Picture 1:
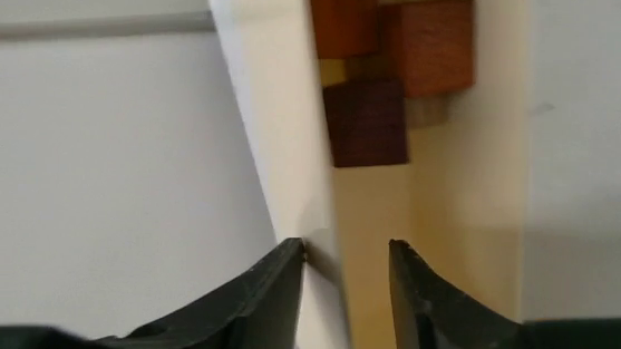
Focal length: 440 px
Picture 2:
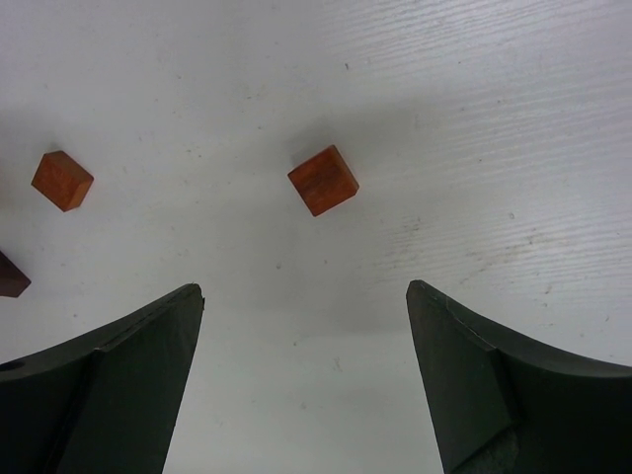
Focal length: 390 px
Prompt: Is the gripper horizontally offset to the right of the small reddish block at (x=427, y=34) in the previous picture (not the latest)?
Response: Nope

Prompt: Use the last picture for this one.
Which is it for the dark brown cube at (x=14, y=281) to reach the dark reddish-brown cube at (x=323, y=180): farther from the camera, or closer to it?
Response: closer

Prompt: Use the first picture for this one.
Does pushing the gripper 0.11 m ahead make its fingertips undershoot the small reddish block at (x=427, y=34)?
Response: Nope

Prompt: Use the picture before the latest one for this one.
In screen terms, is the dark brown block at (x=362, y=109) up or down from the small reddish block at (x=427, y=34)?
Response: down

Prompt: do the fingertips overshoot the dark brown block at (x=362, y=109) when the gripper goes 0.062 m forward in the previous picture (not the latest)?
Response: Yep

